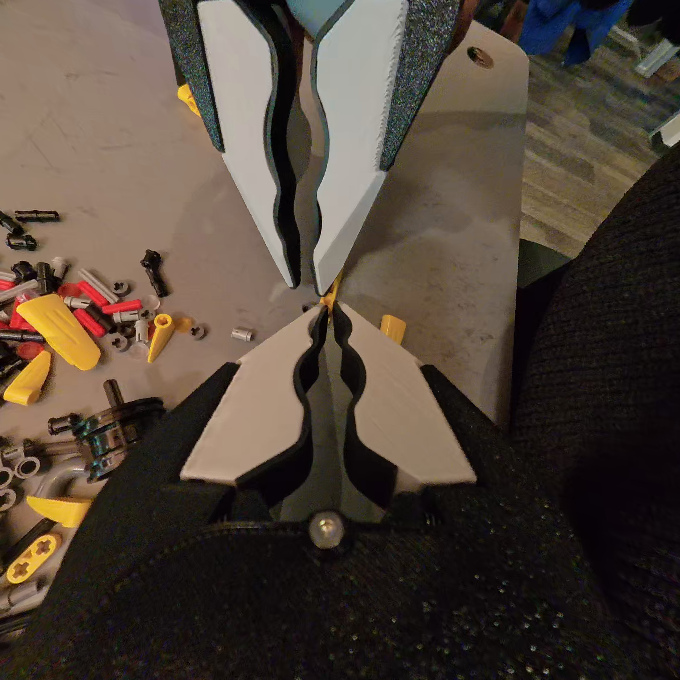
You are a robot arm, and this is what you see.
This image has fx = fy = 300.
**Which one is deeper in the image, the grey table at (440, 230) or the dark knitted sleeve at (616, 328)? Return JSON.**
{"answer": "grey table"}

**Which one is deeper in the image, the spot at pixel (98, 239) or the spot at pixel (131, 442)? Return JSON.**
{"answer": "spot at pixel (98, 239)"}

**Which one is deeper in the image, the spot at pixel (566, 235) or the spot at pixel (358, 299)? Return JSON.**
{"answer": "spot at pixel (566, 235)"}

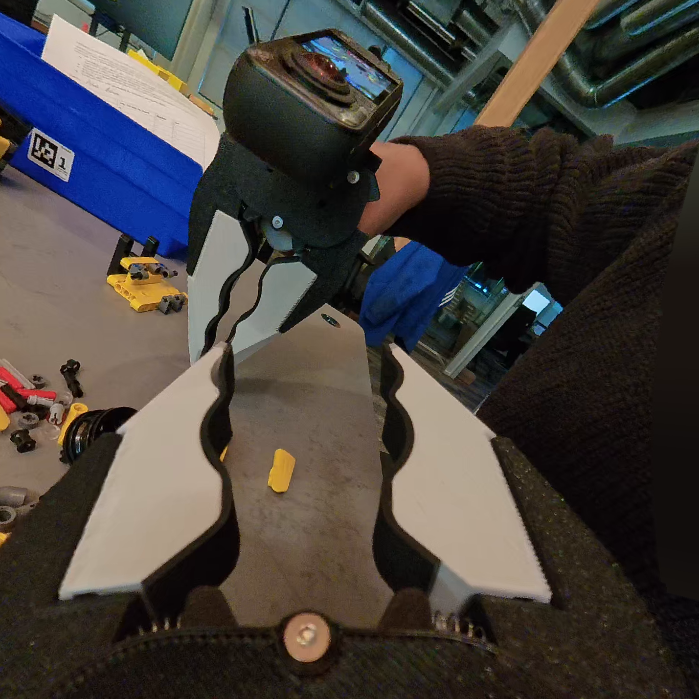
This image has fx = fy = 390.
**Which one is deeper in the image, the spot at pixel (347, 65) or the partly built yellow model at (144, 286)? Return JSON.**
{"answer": "partly built yellow model at (144, 286)"}

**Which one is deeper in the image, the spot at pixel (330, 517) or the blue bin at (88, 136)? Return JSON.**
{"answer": "blue bin at (88, 136)"}

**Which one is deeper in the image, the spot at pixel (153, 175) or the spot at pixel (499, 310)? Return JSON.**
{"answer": "spot at pixel (499, 310)"}

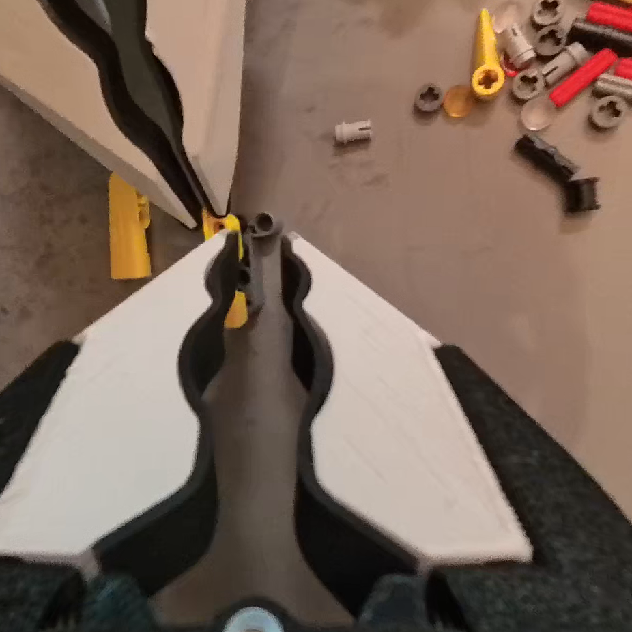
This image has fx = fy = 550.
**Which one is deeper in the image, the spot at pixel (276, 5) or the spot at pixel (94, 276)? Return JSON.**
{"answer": "spot at pixel (94, 276)"}

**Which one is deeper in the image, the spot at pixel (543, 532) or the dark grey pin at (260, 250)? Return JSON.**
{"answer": "dark grey pin at (260, 250)"}

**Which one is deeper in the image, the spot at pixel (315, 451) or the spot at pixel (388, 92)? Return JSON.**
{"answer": "spot at pixel (388, 92)"}

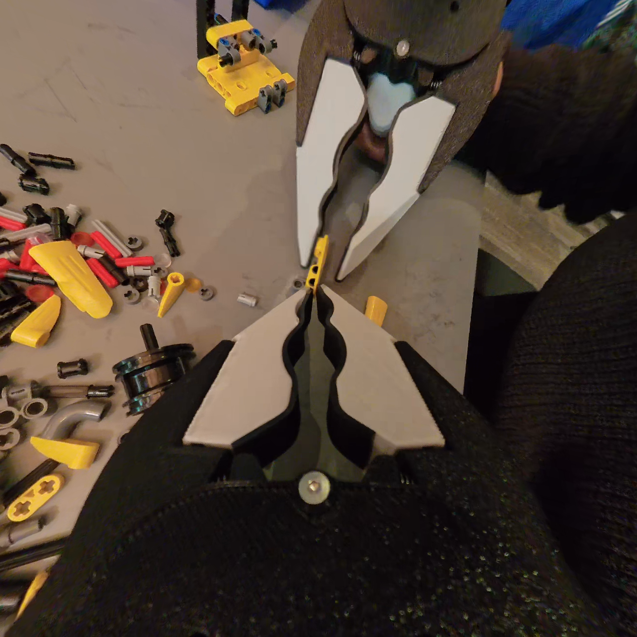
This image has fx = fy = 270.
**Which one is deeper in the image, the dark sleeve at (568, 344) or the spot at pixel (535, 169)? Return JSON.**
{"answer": "spot at pixel (535, 169)"}

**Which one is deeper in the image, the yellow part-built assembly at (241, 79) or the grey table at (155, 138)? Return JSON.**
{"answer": "yellow part-built assembly"}

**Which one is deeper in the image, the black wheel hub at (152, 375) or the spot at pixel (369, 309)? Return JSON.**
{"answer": "spot at pixel (369, 309)"}

